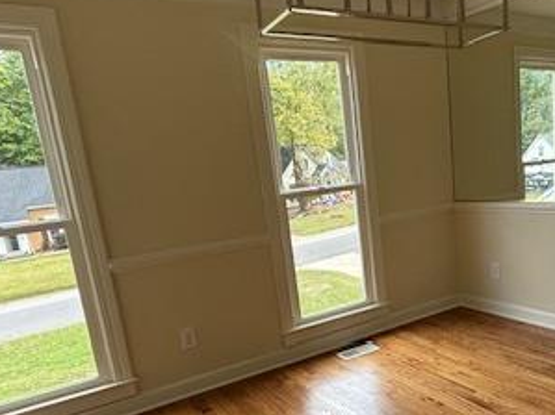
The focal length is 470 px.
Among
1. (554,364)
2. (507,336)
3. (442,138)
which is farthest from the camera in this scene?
(442,138)

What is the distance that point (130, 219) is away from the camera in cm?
283

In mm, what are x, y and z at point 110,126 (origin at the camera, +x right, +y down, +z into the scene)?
(-836, -394, 2781)

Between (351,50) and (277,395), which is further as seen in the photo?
(351,50)

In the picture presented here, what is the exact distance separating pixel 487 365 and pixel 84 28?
2.91m

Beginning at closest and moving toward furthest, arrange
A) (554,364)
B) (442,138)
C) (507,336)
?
(554,364) < (507,336) < (442,138)

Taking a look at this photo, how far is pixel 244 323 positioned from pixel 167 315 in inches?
18.8

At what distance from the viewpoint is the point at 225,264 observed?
10.0ft

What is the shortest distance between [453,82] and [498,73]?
377 mm

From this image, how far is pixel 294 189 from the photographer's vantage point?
3.27 metres

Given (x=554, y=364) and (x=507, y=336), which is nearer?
(x=554, y=364)

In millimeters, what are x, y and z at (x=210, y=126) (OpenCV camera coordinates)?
(-353, -447, 2989)

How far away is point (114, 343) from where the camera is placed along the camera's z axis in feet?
9.14

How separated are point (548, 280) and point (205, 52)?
8.98ft

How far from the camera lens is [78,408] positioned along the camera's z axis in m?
2.69

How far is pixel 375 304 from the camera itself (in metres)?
3.52

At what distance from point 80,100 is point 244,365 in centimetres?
177

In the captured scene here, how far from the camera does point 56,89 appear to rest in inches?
105

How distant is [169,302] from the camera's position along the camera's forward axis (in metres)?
2.92

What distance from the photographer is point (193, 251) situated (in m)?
2.97

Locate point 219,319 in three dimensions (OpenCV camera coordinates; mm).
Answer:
(-339, 731, 3048)

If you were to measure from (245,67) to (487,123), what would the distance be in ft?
6.11

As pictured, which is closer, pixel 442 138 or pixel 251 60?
pixel 251 60
